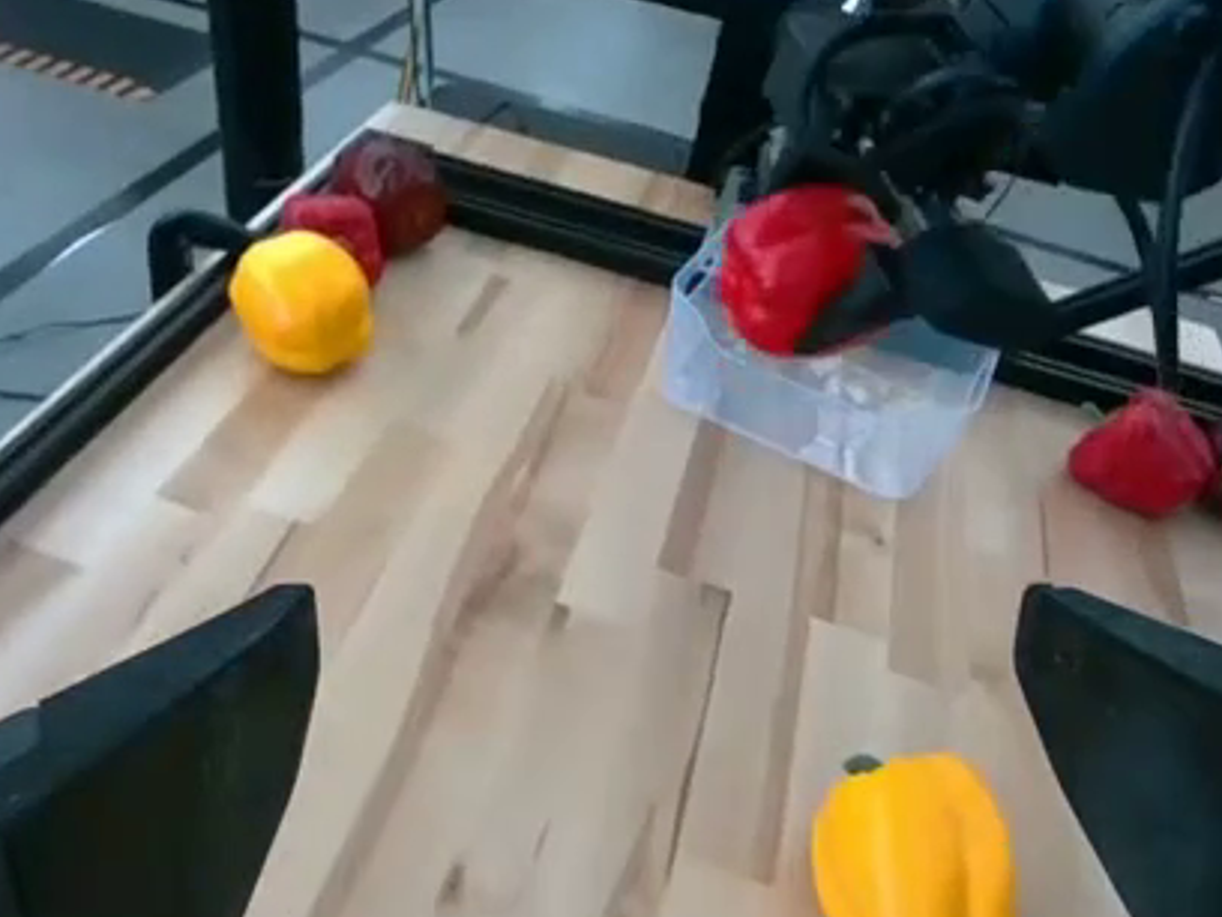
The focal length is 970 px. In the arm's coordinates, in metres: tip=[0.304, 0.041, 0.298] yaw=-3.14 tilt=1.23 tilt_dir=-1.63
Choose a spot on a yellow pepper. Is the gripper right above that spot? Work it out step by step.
Yellow pepper: at (915, 879)
Going straight down, the gripper lands: below the image
Gap right in the image ≈ 0.151 m
Gap up in the image ≈ 0.100 m
Image right, in the arm's axes = (cos(yaw), sin(yaw)) = (cos(-3.14), sin(-3.14)) = (-1.000, -0.002)
Image up, in the arm's axes = (-sin(yaw), cos(yaw)) = (0.002, -1.000)
Move = gap right · image right + gap up · image up = 0.151 · (-1.000, -0.002) + 0.100 · (0.002, -1.000) = (-0.151, -0.100) m
Goal = tip + move = (0.304, 0.041) + (-0.151, -0.100) = (0.153, -0.059) m
Distance to move = √((-0.151)² + (-0.100)²) = 0.181 m
Lined up (within 0.02 m)? 0.181 ≥ 0.02, so no
